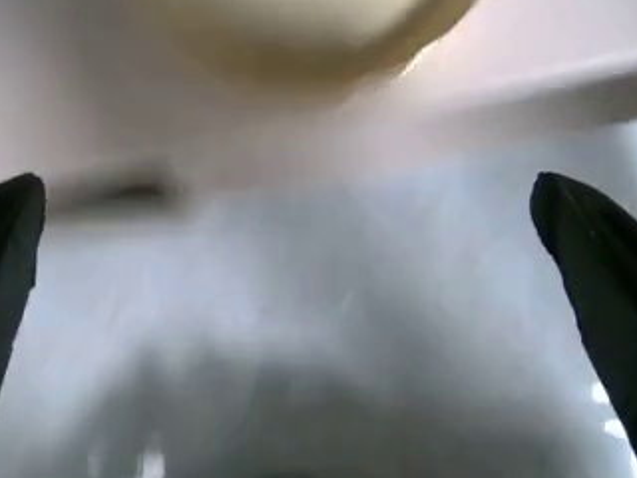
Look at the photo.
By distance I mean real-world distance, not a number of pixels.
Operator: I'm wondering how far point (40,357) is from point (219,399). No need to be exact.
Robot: 23 centimetres
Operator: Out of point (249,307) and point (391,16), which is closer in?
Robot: Point (391,16)
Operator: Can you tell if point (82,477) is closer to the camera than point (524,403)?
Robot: No
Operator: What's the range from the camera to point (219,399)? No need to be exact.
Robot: 73 centimetres
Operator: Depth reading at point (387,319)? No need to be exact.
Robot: 68 centimetres
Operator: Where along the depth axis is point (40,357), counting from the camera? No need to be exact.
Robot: 76 centimetres
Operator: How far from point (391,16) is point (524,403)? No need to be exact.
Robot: 49 centimetres
